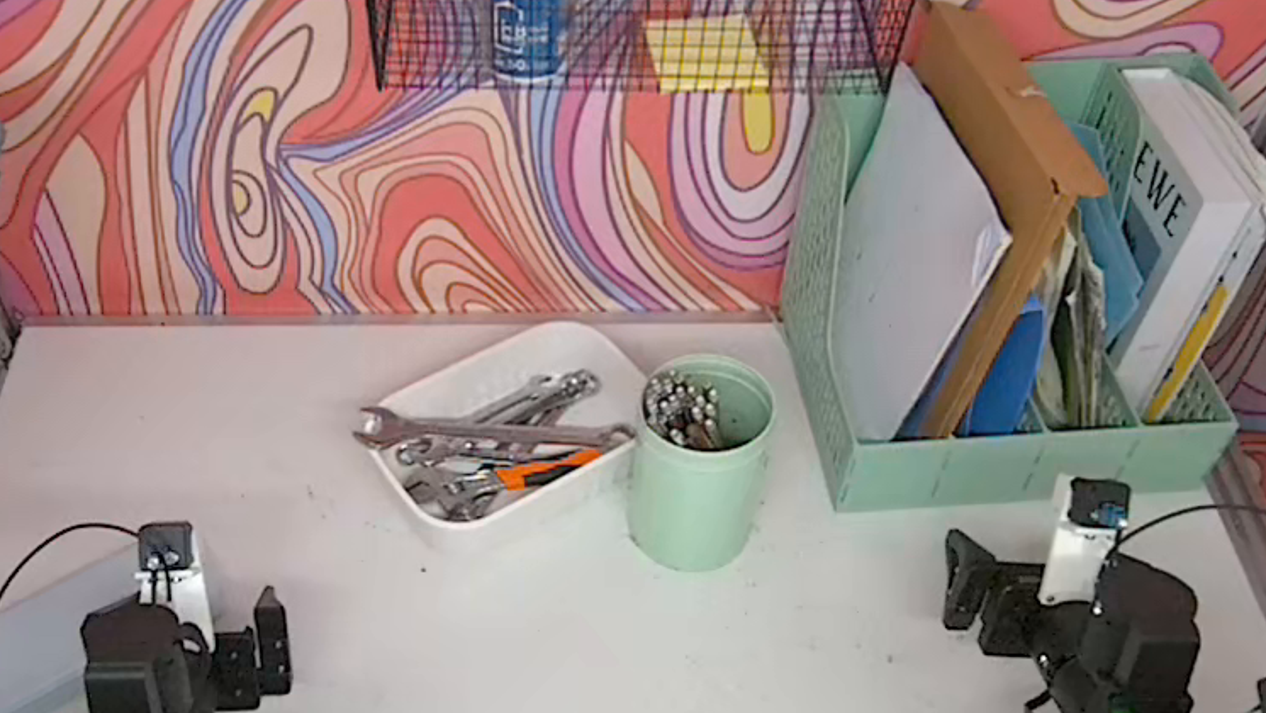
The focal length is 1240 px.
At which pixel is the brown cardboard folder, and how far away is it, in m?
(1039, 179), 0.846 m
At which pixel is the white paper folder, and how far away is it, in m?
(925, 235), 0.971 m
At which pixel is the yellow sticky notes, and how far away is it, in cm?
(711, 48), 92.2 cm
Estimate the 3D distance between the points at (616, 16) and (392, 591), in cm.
53.0
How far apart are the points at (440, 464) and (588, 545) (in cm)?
15.1
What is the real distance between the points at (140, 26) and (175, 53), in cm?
3.5
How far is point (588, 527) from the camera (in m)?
1.070
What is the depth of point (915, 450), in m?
1.037
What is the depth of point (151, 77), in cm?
106.1
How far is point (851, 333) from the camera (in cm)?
110.8
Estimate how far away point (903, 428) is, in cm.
104.7
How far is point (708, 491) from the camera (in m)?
0.963
